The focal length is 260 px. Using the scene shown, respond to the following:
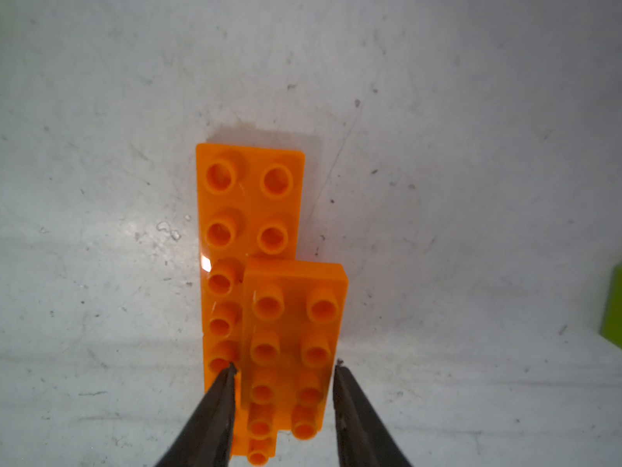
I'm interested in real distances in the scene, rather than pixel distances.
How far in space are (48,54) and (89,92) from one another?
0.01 m

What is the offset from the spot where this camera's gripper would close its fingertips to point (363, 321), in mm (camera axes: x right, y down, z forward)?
(29, -17, 15)

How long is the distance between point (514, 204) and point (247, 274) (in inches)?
3.79

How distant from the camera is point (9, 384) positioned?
10.3cm

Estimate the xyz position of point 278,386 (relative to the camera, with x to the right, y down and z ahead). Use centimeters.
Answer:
(-1.1, 4.8, 8.8)

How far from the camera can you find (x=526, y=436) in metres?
0.14

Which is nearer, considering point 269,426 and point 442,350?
point 269,426

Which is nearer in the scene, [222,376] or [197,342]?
[222,376]

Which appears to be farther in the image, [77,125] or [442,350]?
[442,350]

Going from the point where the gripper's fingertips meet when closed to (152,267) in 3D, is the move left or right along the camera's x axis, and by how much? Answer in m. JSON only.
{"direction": "left", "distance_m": 0.052}

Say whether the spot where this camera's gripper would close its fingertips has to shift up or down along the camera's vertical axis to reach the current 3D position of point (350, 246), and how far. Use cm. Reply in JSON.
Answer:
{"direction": "up", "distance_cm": 4.6}

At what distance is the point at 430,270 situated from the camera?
0.346 ft

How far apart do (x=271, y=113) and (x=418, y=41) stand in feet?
0.15

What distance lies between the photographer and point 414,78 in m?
0.08

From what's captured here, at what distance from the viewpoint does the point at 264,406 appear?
9.0 centimetres

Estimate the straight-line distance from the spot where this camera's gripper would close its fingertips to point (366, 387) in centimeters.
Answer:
4.5

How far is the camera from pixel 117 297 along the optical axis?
9.5 cm

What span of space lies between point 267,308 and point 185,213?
0.139 feet

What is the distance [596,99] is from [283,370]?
0.13 metres

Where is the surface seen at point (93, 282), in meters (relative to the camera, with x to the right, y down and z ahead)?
(-0.083, 0.017, 0.092)

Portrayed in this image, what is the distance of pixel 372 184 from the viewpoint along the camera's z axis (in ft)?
0.30

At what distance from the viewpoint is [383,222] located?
0.319ft

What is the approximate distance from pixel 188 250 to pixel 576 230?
14.4cm

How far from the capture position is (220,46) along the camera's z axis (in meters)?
0.07

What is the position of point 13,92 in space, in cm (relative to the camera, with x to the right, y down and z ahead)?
(-9.0, -4.0, 7.1)
